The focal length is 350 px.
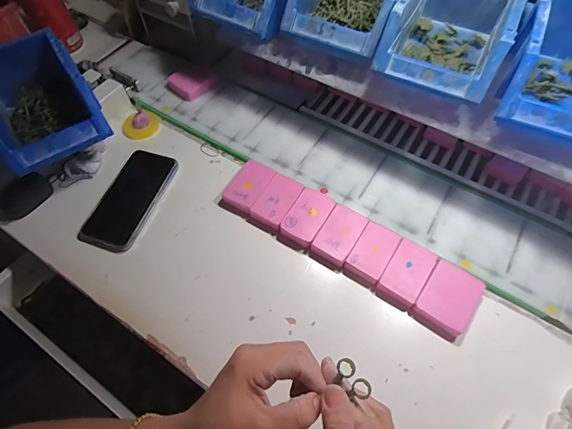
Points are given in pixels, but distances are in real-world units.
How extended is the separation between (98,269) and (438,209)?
1.419ft

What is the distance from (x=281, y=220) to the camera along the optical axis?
438 millimetres

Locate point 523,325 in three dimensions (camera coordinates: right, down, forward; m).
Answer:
(0.260, 0.121, 0.393)

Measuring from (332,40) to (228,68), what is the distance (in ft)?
0.768

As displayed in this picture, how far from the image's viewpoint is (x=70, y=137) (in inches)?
16.43

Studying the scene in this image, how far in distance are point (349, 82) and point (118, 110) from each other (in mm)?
352

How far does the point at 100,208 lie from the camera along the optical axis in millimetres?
455

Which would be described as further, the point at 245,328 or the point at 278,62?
the point at 278,62

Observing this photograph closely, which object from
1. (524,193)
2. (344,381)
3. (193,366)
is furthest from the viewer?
(524,193)

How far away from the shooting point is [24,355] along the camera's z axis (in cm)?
100.5

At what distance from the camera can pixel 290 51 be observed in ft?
1.535

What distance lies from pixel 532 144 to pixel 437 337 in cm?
23.4

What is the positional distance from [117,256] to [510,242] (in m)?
0.484

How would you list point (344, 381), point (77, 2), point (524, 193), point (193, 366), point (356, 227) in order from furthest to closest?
point (77, 2) > point (524, 193) > point (356, 227) > point (193, 366) > point (344, 381)

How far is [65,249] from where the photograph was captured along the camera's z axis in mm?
440

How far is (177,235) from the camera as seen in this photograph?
44.7 cm

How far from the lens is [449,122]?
1.332 feet

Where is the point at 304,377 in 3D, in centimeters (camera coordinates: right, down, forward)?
(1.3, 12.0, 26.0)

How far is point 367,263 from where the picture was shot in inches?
16.19

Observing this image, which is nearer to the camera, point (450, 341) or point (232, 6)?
point (450, 341)

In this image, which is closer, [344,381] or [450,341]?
[344,381]

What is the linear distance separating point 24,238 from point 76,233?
0.068 m

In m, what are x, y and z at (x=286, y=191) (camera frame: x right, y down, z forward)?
(0.001, -0.030, 0.458)
